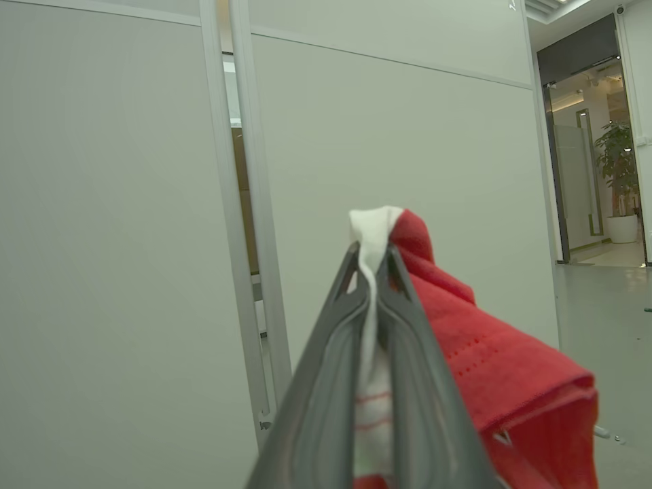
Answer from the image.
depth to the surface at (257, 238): 66cm
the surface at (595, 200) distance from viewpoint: 360cm
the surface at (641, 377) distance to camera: 140cm
